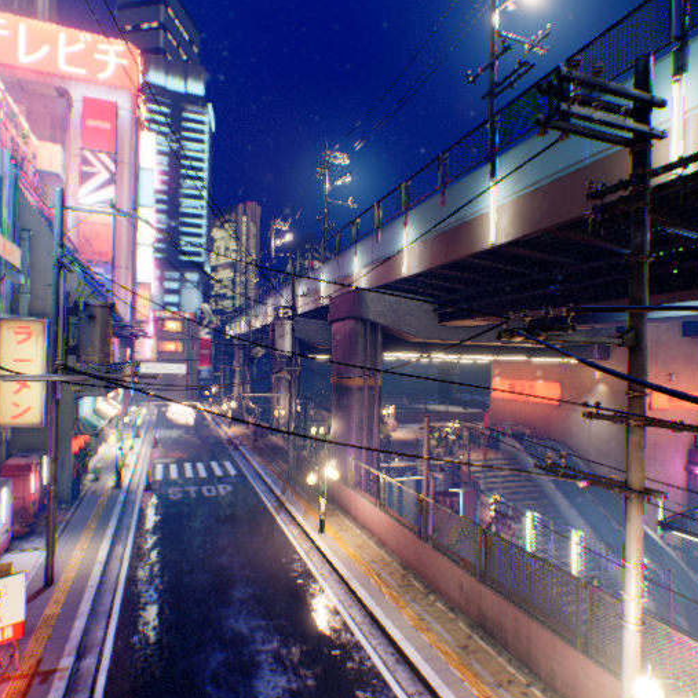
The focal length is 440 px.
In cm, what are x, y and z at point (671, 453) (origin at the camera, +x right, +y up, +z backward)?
(1902, -629, -2760)

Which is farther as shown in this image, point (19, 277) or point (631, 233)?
point (19, 277)

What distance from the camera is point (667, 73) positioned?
29.9 feet

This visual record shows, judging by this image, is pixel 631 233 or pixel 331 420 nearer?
pixel 631 233

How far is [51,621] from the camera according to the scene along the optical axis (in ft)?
29.3

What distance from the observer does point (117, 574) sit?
11497 mm

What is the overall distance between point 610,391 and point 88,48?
47461 millimetres

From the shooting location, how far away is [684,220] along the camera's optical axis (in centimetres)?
1121

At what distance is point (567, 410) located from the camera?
3070 centimetres

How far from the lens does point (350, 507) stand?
54.0 ft

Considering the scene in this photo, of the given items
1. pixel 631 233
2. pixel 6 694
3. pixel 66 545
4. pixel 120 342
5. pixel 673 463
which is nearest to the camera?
pixel 631 233

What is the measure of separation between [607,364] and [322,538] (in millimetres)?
22361

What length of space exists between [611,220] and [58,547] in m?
15.9

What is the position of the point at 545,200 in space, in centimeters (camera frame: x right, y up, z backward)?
(494, 375, -1170)

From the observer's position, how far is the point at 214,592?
10.9 meters

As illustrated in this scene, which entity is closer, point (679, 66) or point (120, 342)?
point (679, 66)

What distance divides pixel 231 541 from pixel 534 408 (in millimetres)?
25918

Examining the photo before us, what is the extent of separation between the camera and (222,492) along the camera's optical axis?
19450 mm

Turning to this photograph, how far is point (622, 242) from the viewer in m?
12.9

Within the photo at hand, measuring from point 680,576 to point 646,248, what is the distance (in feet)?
82.3

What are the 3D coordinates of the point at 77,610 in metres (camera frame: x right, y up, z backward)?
(-6.17, -5.95, -9.40)

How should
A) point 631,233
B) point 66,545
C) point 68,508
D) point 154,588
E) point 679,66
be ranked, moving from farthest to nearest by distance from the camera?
point 68,508 > point 66,545 > point 154,588 > point 679,66 > point 631,233

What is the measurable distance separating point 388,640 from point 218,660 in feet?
11.8
